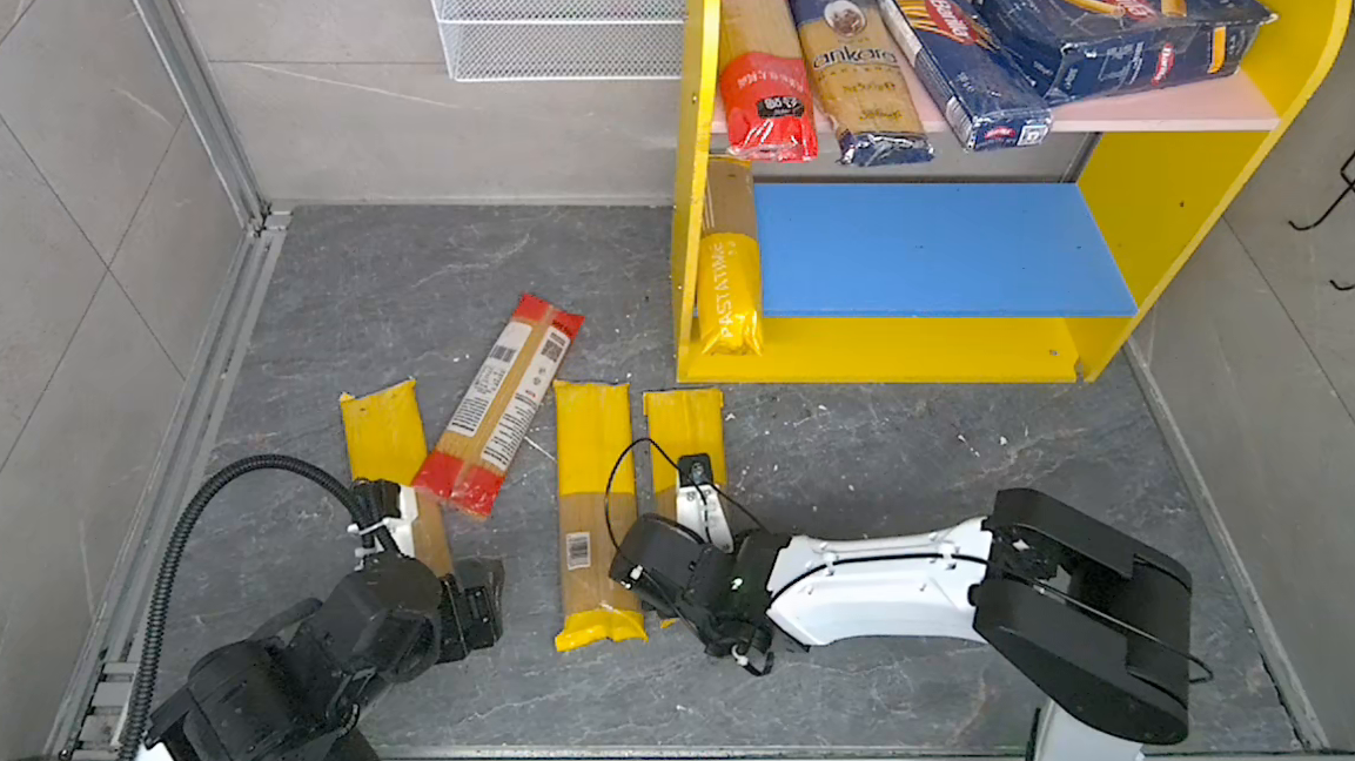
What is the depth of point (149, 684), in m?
0.51
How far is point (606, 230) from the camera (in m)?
1.21
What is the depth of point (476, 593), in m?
0.67
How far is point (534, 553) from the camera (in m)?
0.91
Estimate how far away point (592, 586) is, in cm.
85.1
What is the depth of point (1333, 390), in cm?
83.2
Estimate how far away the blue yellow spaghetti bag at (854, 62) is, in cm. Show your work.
Endpoints: (810, 77), (897, 48)
Real span: about 8.2 cm
Span in the image = sqrt((897 - 810)^2 + (77 - 48)^2) = 92 px
Focal length: about 860 px
Depth = focal length * real span / span in the image = 860 * 8.2 / 92 = 76.7 cm
